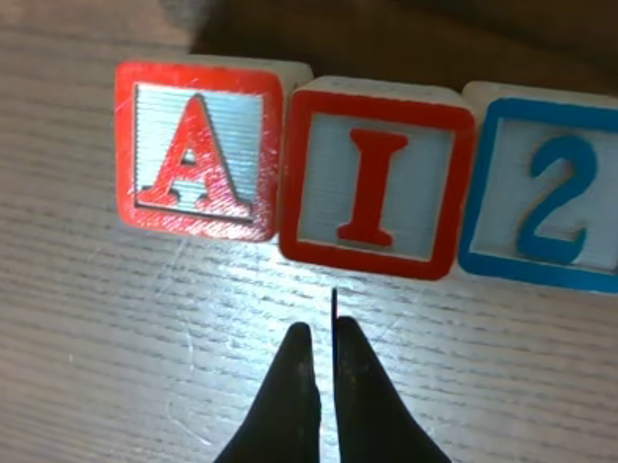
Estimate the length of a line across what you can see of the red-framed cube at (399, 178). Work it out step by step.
Actual size ≈ 2.9 cm
Opposite edges: (285, 163), (466, 188)
Size in pixels = √((466 - 285)² + (188 - 163)²) = 183 px
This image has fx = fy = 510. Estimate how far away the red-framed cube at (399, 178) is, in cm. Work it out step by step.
Depth = focal length · actual size / size in pixels = 510 · 2.9 / 183 = 8.1 cm
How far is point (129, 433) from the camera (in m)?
0.144
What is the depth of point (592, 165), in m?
0.078
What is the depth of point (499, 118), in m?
0.078
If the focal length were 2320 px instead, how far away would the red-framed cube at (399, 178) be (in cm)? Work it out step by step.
Depth = focal length · actual size / size in pixels = 2320 · 2.9 / 183 = 36.8 cm
